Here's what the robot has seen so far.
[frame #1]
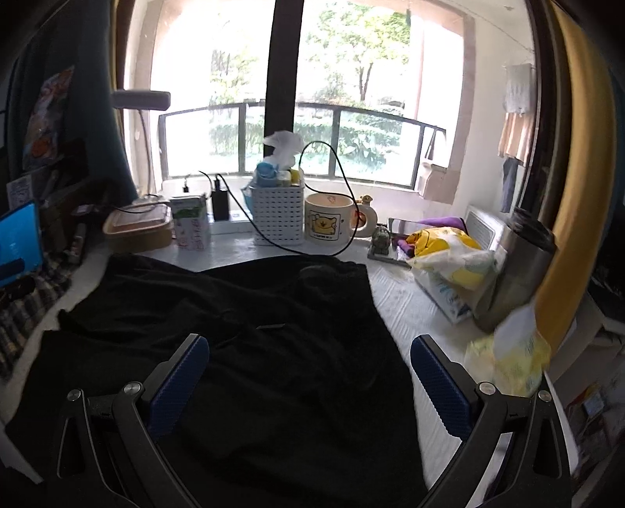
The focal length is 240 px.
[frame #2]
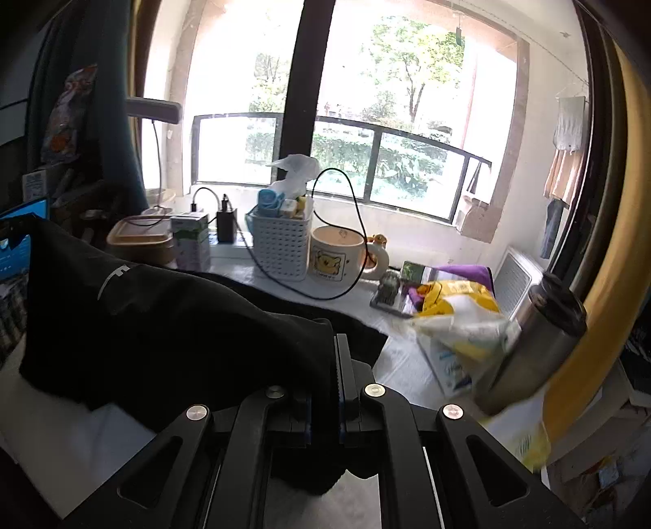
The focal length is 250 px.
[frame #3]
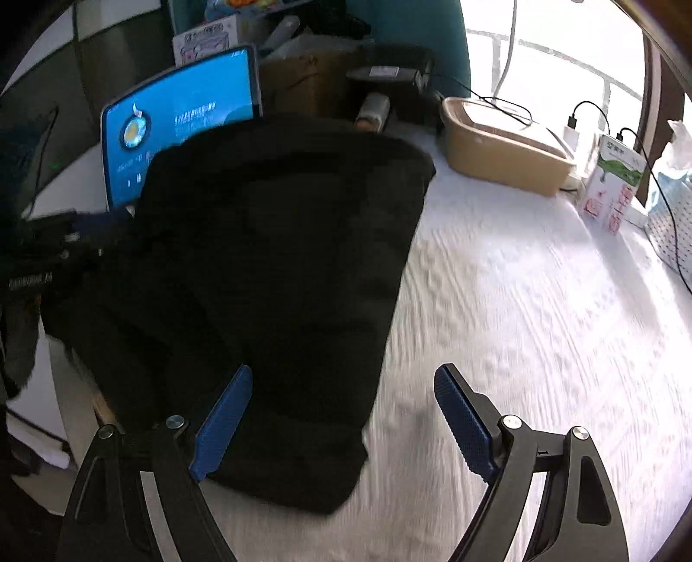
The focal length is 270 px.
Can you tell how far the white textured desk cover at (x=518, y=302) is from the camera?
~0.15 m
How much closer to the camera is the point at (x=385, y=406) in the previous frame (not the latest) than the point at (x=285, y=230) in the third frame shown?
0.06 m
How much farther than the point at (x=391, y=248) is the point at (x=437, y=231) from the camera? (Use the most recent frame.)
~0.06 m
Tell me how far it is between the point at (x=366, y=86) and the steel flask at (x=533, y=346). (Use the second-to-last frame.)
~2.00 m
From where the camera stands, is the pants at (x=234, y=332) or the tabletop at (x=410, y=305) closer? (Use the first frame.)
the pants
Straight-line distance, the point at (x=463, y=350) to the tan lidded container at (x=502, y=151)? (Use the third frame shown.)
~0.20 m
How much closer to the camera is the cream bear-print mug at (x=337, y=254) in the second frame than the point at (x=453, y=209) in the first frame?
1.49 m
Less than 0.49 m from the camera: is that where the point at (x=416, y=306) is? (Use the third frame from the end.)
yes
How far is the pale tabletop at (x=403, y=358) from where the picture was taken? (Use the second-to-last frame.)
~0.31 m
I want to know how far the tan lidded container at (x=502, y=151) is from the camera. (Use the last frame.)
~0.20 m
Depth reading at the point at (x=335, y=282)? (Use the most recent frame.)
~0.12 m
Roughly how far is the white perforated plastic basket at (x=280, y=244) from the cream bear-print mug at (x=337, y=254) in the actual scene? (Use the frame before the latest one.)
~0.10 m
